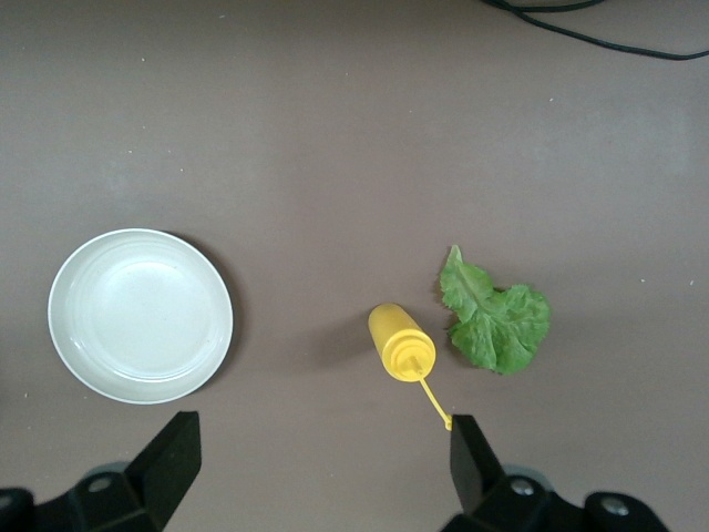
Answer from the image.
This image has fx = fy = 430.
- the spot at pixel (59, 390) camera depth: 500 millimeters
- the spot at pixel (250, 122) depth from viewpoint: 477 millimeters
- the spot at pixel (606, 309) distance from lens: 528 millimeters
